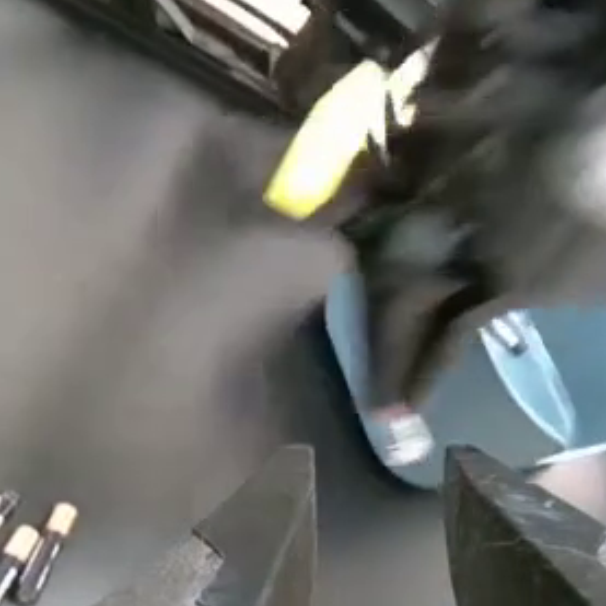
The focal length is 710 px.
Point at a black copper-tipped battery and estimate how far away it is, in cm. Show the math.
Pixel: (31, 583)
Endpoints: (20, 604), (69, 507)
Apparent size = sqrt((69 - 20)^2 + (604 - 507)^2) = 109 px
Actual size: about 4.3 cm
Distance from the camera = focal length * actual size / apparent size = 710 * 4.3 / 109 = 28.0 cm
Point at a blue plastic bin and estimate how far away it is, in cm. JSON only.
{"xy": [576, 394], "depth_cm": 58.4}
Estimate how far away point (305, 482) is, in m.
0.090
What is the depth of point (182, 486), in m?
0.346
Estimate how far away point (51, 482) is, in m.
0.311
